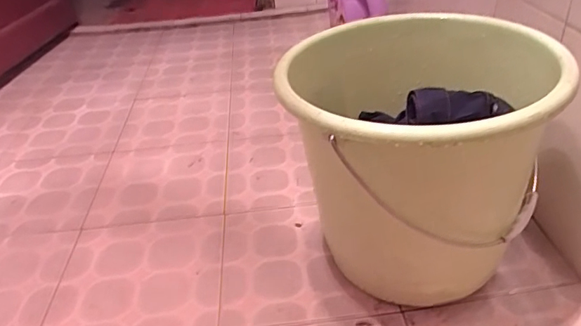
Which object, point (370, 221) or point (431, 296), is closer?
point (370, 221)

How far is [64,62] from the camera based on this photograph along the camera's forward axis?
54.12 inches

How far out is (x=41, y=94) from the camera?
1237 millimetres

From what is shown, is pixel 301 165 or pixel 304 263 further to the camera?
pixel 301 165

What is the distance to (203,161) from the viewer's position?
96.8 cm

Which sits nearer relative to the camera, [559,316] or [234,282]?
[559,316]

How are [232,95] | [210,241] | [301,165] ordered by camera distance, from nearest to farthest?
[210,241], [301,165], [232,95]

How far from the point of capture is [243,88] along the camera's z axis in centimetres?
123.3

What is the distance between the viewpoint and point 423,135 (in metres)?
0.438

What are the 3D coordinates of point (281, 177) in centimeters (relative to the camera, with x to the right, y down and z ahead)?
(-1.7, 2.7, 91.7)

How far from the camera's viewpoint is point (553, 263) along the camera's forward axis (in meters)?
0.670

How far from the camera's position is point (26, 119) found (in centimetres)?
114.2

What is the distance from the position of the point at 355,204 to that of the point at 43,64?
1.132 metres

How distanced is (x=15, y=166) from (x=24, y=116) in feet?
0.649

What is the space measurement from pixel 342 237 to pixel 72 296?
40.9 cm

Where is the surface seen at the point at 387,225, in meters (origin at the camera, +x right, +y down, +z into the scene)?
(0.106, 0.069, 0.529)

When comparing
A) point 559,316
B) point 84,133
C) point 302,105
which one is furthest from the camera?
point 84,133

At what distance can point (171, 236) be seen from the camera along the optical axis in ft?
2.613

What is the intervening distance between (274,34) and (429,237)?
1194mm

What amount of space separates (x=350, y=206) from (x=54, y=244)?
1.749 feet

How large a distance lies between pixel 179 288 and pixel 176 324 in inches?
2.59

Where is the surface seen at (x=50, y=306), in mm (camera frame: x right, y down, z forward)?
(-342, 205, 700)

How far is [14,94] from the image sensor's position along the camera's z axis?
4.009 ft
